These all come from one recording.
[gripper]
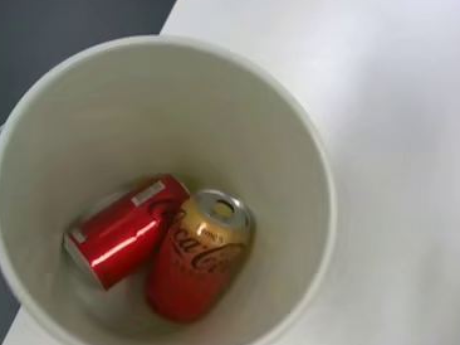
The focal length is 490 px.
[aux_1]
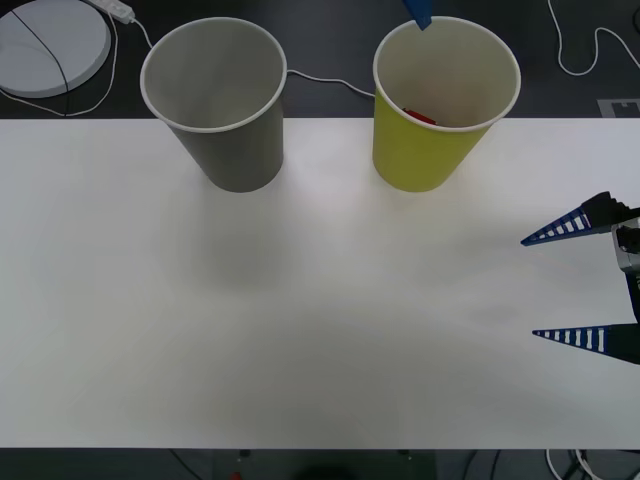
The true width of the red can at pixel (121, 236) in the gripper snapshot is 0.06 m.
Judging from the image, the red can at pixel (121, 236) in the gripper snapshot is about 0.12 m long.
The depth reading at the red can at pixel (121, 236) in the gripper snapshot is 0.43 m.
